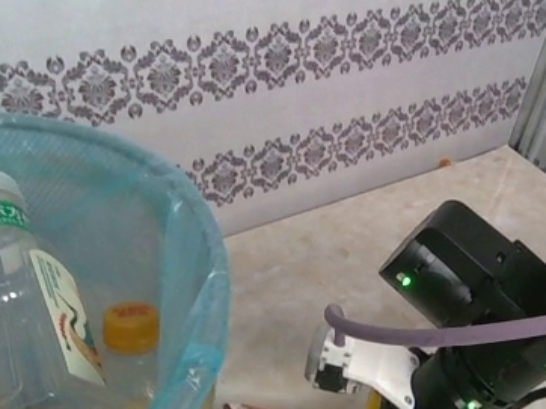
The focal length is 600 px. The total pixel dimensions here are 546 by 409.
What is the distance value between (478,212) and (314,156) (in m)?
0.234

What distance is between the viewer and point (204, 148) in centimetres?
62.9

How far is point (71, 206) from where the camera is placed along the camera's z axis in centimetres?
34.7

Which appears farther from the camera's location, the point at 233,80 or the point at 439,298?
the point at 233,80

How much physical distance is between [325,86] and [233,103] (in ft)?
0.373

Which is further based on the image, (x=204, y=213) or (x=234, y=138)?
(x=234, y=138)

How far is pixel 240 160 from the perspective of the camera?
0.664 m

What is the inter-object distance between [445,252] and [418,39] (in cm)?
42.7

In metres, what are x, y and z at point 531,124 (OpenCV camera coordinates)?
(0.403, -0.125, 0.890)

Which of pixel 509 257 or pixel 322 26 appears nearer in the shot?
pixel 509 257

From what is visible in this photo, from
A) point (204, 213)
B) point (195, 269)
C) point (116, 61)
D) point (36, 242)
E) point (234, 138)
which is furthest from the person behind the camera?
point (234, 138)

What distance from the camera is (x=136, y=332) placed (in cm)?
33.4

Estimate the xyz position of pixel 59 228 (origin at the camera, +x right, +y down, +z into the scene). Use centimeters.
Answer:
(-11.9, 1.4, 34.9)

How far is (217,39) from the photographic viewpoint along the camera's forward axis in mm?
565

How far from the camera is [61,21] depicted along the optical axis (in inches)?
19.19

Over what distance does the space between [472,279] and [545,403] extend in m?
0.283

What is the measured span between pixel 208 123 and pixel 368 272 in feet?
0.781

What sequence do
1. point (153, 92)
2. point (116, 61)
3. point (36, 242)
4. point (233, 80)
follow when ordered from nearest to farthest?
point (36, 242), point (116, 61), point (153, 92), point (233, 80)

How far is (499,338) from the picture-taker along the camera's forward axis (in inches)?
11.40

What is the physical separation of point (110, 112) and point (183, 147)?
8.6cm

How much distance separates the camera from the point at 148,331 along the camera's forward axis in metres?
0.336

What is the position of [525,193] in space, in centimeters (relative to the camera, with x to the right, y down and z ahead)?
(35.2, -1.5, 79.5)

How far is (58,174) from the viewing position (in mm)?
347
